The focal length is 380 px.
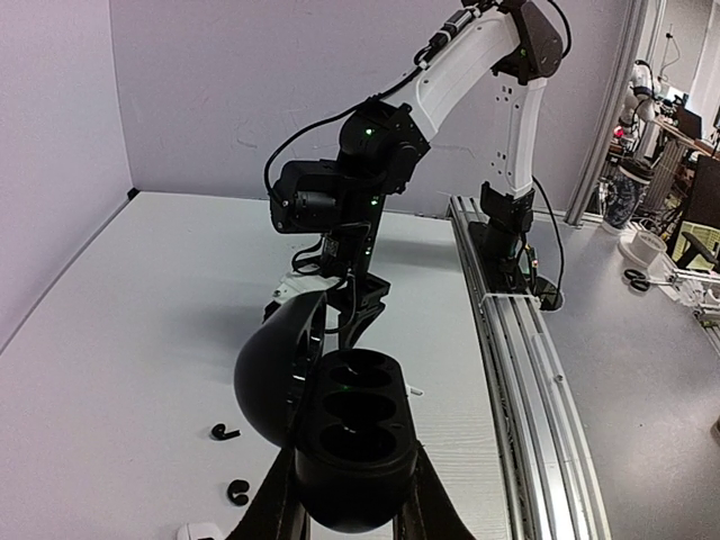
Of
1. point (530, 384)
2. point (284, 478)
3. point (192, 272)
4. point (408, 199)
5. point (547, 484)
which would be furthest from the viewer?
point (408, 199)

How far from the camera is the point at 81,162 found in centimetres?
60.9

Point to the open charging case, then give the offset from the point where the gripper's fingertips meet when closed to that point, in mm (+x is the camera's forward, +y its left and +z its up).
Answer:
(349, 433), offset (-18, 0, 17)

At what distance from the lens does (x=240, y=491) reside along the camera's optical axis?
328mm

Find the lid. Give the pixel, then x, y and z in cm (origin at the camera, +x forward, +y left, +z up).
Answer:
[273,371], at (9.8, 2.0, -2.9)

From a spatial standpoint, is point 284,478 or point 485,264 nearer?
point 284,478

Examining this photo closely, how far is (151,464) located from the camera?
33.7 centimetres

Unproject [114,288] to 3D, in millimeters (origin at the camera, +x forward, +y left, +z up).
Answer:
(544, 382, -41)

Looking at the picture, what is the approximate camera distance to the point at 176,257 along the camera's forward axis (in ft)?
2.03

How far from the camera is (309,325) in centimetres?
10.9

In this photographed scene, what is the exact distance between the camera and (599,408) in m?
0.41

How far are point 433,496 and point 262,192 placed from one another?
2.673ft

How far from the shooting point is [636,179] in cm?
68.7

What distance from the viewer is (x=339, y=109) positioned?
0.70 m

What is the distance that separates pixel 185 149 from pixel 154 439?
62.1 centimetres

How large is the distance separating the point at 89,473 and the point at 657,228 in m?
3.06

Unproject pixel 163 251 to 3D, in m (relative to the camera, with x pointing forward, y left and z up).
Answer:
(0.628, 0.329, 0.021)

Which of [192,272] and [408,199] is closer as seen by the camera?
[192,272]

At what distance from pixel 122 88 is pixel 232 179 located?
335 mm
